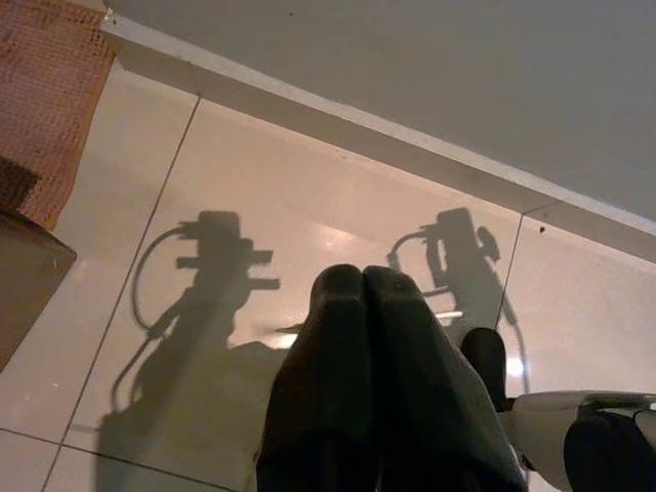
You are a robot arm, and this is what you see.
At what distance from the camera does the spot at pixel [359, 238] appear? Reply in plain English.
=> 66.7 cm.
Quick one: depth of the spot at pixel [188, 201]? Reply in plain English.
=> Roughly 63.5 cm.
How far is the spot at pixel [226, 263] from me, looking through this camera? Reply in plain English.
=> I'd estimate 63.4 cm.
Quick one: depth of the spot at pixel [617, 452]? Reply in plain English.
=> Depth: 30.4 cm.
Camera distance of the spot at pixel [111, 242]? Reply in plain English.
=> I'd estimate 61.4 cm.
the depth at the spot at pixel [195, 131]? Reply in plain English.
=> Estimated at 64.5 cm.
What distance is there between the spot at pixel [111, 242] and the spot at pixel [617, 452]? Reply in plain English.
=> Around 64.3 cm.
